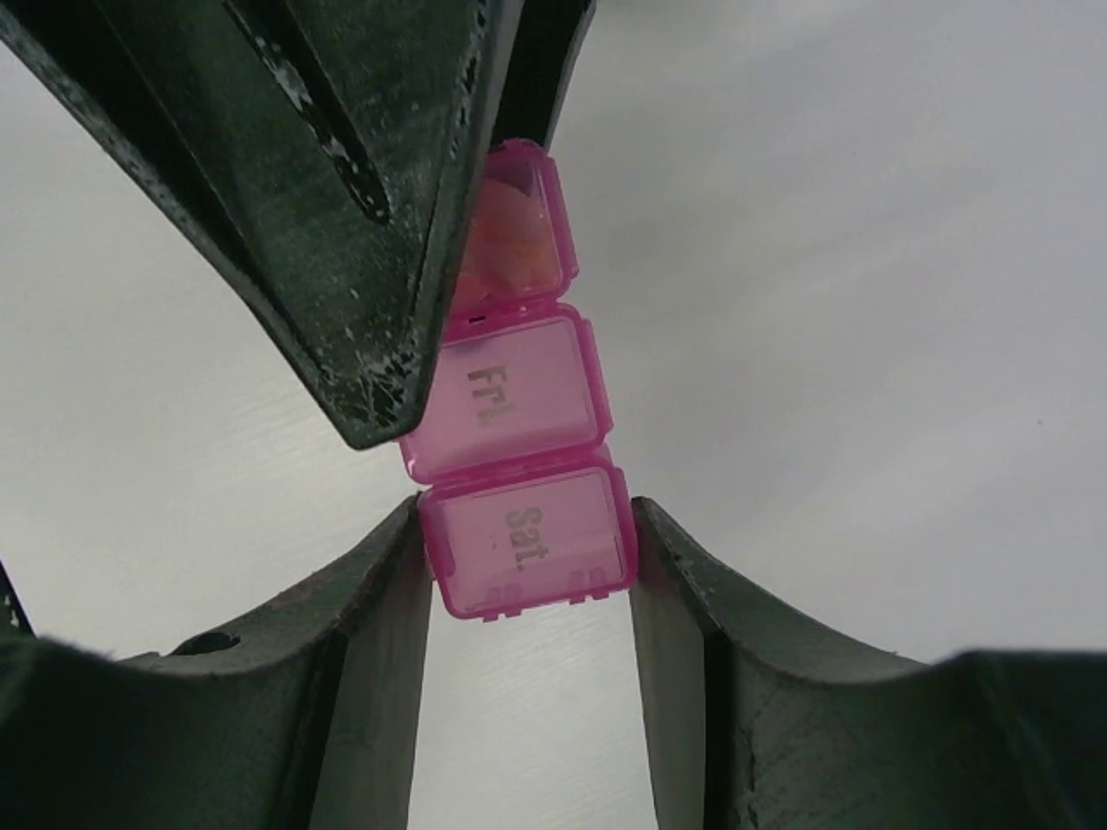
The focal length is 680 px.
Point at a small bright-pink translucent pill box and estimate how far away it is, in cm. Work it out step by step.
Pixel: (524, 540)
Endpoints: (517, 472), (544, 604)
Span in pixels = √((544 - 517)² + (604 - 472)²) = 135 px
True span ≈ 2.7 cm
Depth = focal length × true span / span in pixels = 680 × 2.7 / 135 = 13.6 cm
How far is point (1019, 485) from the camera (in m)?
0.318
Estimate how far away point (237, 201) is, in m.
0.088
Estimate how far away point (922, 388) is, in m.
0.315
